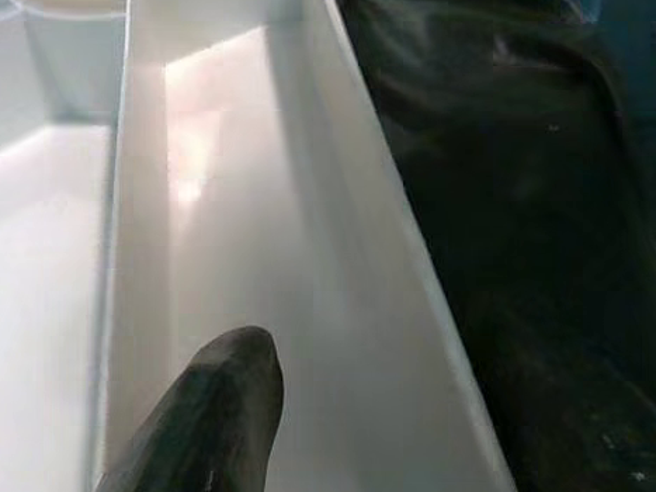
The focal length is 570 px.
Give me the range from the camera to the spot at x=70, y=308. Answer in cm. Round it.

About 15 cm from the camera.

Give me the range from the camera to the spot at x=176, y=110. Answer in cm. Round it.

About 19 cm from the camera.

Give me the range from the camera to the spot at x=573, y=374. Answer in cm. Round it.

About 7 cm from the camera.

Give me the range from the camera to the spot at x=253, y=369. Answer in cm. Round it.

About 8 cm from the camera.

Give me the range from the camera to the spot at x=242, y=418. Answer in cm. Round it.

About 7 cm from the camera.

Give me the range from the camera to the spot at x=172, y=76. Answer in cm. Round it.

About 20 cm from the camera.

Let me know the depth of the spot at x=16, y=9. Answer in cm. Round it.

18 cm.

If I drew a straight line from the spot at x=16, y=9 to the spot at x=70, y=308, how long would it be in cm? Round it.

Roughly 10 cm in a straight line.

